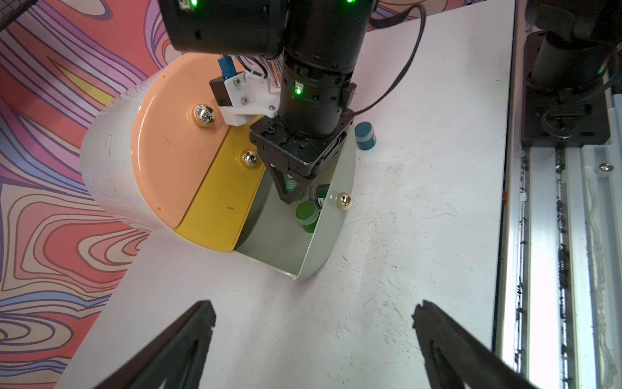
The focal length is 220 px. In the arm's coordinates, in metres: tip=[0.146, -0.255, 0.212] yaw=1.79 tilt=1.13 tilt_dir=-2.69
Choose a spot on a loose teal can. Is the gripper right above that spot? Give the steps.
Loose teal can: at (365, 135)
Where the gripper would land: (390, 337)
Offset right in the image: about 0.017 m, after correcting for the viewing angle (in raw pixels, the point is left of the landing spot)
Offset up in the image: about 0.262 m
Image right, in the arm's axes = (cos(yaw), sin(yaw)) = (cos(1.79), sin(1.79)) = (-0.217, 0.976)
Image up, in the arm's axes = (-sin(yaw), cos(yaw)) = (-0.976, -0.217)
Move = offset right * image right + offset up * image up = 0.017 * (-0.217, 0.976) + 0.262 * (-0.976, -0.217) = (-0.259, -0.040) m
New position = tip + move = (0.146, -0.255) + (-0.259, -0.040) = (-0.113, -0.295) m
Distance to move = sqrt((-0.259)^2 + (-0.040)^2) = 0.262 m
Lined up (within 0.02 m)? 0.262 >= 0.02, so no
